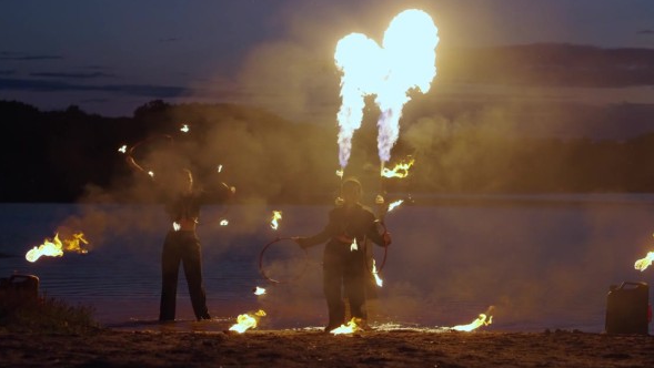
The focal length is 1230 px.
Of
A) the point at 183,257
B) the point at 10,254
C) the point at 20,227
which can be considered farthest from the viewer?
the point at 20,227

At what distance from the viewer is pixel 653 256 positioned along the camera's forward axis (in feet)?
48.1

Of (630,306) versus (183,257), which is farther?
(183,257)

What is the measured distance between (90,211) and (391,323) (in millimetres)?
63535

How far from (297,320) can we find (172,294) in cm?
180

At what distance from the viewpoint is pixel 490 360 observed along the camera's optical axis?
10.6 m

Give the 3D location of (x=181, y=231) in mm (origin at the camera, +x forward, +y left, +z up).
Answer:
(15754, 1854, -601)

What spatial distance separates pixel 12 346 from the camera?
1032 cm

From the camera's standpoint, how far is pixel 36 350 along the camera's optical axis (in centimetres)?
1014

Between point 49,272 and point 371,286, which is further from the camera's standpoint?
point 49,272

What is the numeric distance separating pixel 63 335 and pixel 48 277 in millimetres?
13809

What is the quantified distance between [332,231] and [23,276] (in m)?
3.40

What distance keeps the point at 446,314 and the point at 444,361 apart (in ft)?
26.8

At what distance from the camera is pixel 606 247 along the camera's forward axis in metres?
41.3

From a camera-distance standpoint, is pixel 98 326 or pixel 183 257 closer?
pixel 98 326

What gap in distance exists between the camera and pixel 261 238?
4392 cm

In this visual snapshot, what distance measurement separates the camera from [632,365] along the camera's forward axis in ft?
34.7

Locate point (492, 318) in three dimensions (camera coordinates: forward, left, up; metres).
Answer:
(18.10, -2.43, -1.98)

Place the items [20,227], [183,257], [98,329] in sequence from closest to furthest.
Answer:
[98,329]
[183,257]
[20,227]

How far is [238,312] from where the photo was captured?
58.3 ft

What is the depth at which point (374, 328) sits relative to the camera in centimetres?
1507

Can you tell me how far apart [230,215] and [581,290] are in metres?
49.4

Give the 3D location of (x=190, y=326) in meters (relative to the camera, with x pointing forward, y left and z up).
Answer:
(15.01, 1.66, -1.73)
